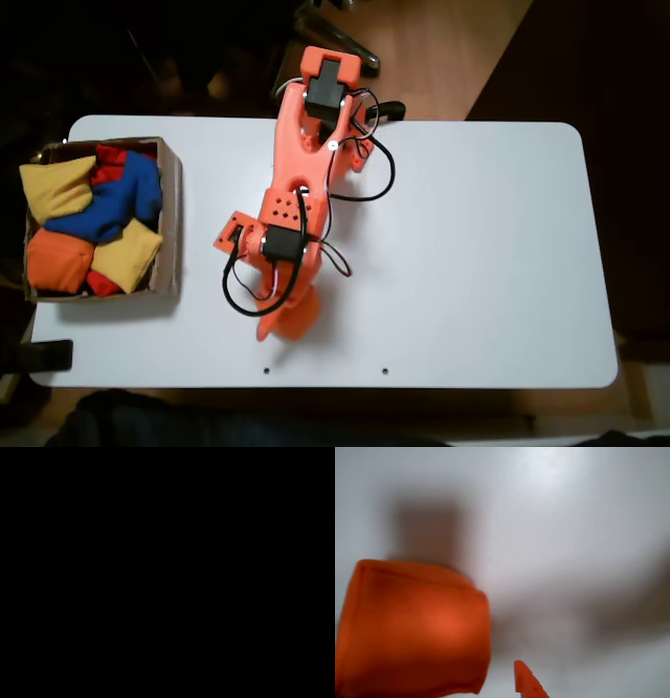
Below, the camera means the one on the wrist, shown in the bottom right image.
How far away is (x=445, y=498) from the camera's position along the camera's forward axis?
3.65 inches

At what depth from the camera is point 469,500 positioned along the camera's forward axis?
0.094m

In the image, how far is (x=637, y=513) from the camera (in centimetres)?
10.2
